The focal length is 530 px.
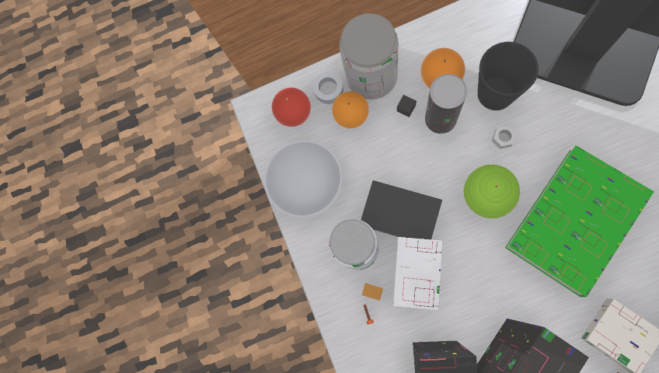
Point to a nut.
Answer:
[507, 131]

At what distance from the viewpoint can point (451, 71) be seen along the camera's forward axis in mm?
847

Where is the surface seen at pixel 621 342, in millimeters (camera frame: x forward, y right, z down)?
(772, 424, 226)

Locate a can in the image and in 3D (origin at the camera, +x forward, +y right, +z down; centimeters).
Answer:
(444,102), at (76.4, 16.6, -12.0)

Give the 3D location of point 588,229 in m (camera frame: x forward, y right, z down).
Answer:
(0.807, 0.393, 0.065)

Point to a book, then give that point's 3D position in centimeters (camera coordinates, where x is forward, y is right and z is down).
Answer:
(579,221), at (81.1, 38.1, 5.3)

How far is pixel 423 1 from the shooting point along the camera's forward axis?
1.408 metres

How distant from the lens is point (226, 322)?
1.739 meters

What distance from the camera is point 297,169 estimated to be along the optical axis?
0.906 metres

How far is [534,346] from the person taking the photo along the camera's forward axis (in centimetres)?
61.6

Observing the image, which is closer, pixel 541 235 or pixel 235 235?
pixel 541 235

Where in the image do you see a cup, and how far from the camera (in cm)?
[505,74], 88.1 cm

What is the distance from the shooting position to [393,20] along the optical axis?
4.721 feet

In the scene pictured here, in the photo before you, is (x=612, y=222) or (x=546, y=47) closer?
(x=612, y=222)

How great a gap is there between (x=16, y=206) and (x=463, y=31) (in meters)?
1.708

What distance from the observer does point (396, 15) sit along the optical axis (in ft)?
4.663

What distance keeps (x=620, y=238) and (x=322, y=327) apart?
476mm

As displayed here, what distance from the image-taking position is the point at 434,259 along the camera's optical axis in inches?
27.65

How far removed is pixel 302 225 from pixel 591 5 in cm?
55.6

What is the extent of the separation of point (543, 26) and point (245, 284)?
1.222m

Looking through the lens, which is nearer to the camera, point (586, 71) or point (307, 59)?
point (586, 71)
